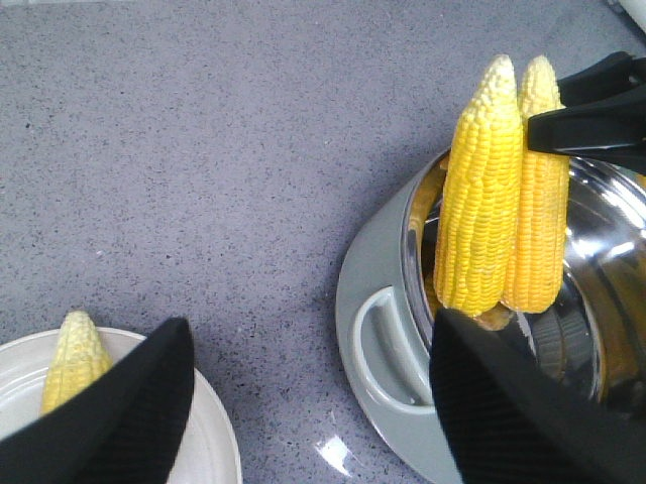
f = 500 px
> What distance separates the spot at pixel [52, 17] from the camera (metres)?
0.45
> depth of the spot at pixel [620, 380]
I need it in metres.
0.38
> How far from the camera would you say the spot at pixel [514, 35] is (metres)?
0.65
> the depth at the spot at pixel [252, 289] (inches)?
15
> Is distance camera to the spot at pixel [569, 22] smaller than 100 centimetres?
yes
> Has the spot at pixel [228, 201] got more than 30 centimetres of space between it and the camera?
yes
